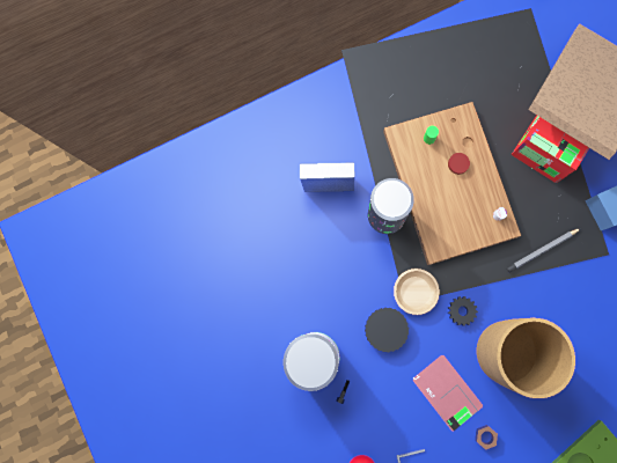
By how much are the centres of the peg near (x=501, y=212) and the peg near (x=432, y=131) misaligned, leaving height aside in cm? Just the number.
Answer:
14
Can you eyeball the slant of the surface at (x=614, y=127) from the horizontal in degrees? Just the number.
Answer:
32
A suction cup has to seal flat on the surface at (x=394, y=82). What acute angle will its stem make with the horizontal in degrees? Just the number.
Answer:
90
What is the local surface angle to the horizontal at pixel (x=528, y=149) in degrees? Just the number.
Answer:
90
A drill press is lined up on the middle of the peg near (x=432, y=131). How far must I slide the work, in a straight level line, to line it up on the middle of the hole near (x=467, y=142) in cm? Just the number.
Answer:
5
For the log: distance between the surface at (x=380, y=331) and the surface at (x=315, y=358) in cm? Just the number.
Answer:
13
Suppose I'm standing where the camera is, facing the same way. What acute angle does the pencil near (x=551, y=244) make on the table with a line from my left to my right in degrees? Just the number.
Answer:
29
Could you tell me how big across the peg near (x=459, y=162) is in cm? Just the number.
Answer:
3
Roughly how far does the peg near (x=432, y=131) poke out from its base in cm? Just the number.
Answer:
4
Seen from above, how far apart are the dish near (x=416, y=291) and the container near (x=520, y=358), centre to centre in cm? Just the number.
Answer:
15
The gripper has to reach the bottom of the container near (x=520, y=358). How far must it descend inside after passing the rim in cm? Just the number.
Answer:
14
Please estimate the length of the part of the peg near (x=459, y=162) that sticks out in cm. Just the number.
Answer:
1
